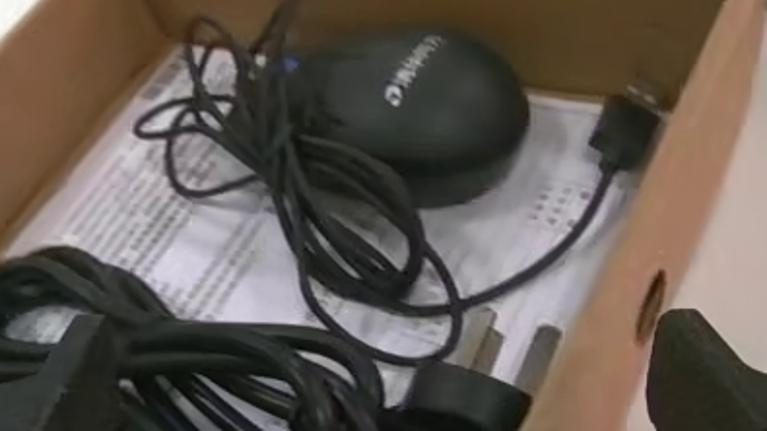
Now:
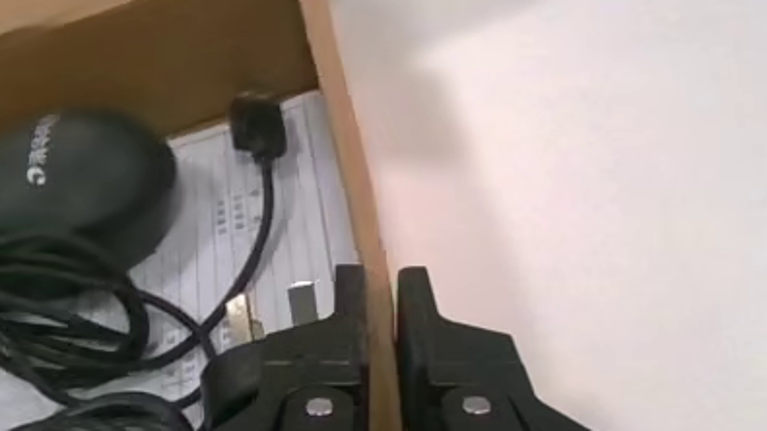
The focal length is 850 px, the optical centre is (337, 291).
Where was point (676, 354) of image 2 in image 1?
out of view
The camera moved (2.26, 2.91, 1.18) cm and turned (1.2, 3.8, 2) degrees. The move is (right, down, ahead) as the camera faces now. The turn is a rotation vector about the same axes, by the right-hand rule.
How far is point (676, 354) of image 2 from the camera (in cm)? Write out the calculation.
In image 1: out of view, so can't triangulate
Depth ~ 23.3 cm
